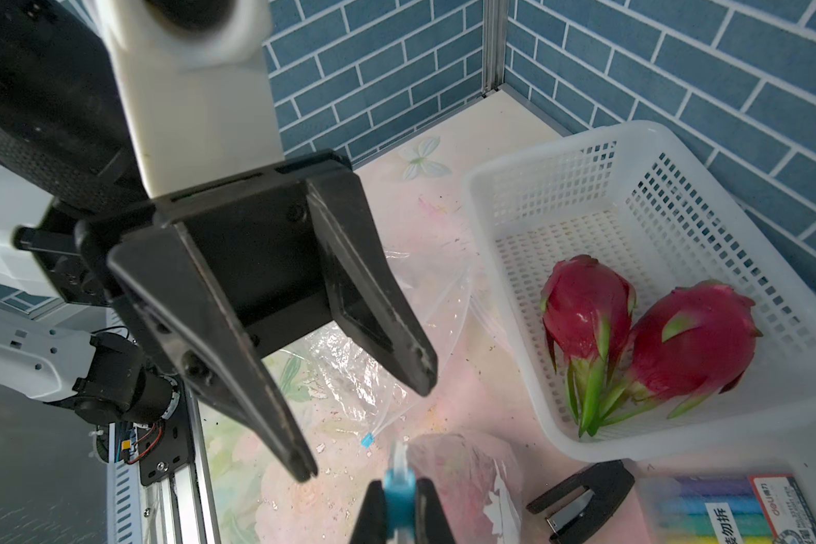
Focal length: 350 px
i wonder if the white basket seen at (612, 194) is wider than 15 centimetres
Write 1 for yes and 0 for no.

1

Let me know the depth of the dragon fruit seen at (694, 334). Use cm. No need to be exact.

around 33 centimetres

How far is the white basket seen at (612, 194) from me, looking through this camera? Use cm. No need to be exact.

around 51 centimetres

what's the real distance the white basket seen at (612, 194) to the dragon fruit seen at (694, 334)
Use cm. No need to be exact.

around 25 centimetres

